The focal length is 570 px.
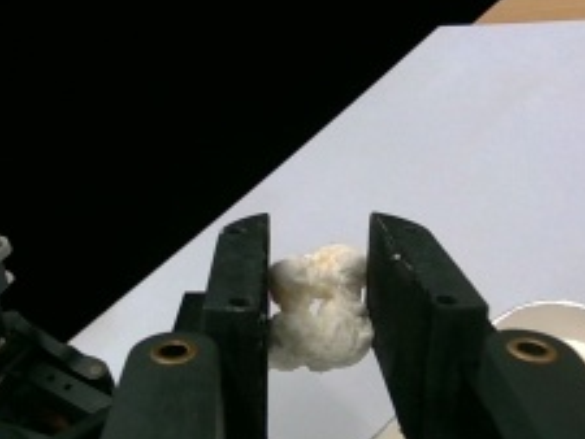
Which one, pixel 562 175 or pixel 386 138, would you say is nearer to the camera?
pixel 562 175

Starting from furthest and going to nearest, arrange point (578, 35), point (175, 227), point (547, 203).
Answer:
1. point (175, 227)
2. point (578, 35)
3. point (547, 203)

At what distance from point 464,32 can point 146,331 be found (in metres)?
0.408

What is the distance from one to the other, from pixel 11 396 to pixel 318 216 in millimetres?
262

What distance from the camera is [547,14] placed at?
515mm

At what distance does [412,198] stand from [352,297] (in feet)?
1.010

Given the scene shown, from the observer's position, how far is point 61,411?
23.5cm

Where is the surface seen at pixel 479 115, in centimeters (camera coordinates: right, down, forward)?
(13.7, -7.6, 42.1)

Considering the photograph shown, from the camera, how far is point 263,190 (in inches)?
21.04

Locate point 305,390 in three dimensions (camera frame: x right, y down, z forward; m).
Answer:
(0.007, 0.093, 0.305)

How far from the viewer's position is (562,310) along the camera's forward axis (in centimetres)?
23.5

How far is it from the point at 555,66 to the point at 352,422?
0.983 feet

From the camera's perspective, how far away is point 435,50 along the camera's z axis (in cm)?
56.6

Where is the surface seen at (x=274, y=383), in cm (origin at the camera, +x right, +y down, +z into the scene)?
(-1.1, 9.4, 32.3)

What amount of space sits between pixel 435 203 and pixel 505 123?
8.2 centimetres

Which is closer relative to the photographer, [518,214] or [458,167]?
[518,214]

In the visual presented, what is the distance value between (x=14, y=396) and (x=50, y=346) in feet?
0.082

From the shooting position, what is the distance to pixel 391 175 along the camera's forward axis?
1.401 ft

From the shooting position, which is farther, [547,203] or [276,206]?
[276,206]

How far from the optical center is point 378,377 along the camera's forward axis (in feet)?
0.932

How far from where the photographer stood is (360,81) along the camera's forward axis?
1121mm

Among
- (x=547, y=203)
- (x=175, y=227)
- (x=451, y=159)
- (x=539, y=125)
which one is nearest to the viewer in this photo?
(x=547, y=203)

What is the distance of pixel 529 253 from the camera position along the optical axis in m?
0.292
